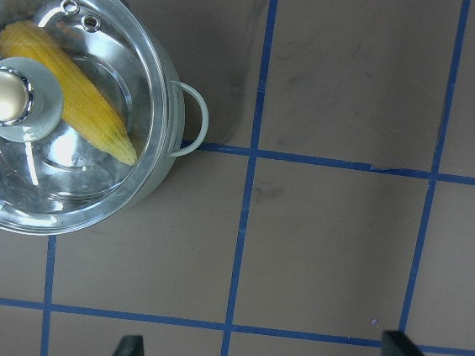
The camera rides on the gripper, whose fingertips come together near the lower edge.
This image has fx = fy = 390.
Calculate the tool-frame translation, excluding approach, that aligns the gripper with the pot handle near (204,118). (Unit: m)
You'd move 0.037m to the left and 0.113m up.
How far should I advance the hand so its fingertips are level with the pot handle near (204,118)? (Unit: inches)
It's 8.7in.
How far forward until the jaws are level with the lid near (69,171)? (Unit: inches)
10.4in more.
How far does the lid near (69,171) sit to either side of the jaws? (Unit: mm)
Approximately 186mm to the left.
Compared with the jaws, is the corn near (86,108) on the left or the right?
Should be left.
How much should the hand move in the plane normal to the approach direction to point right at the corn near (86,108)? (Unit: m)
It's 0.159m to the left and 0.125m up.
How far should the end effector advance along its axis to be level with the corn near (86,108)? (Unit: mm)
247mm forward.
